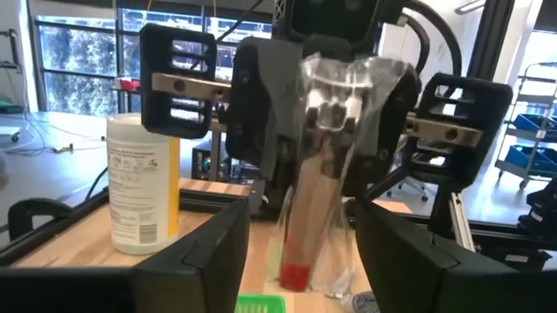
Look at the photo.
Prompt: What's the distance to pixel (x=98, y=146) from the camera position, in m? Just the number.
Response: 3.72

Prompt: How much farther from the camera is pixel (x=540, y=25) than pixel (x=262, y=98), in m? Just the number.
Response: 3.62

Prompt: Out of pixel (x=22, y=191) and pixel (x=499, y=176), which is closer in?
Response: pixel (x=22, y=191)

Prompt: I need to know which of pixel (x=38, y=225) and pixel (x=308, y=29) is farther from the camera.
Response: pixel (x=38, y=225)

